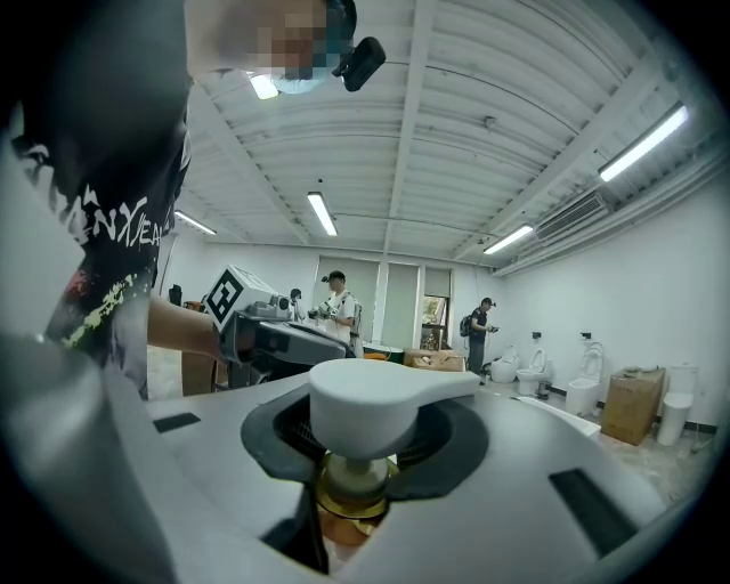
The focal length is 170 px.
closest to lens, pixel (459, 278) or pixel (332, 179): Pixel (332, 179).
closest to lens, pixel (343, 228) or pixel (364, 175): Pixel (364, 175).
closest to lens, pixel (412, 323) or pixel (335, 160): Pixel (335, 160).
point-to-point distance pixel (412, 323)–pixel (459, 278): 1.66 m.
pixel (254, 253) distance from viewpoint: 4.46 m.
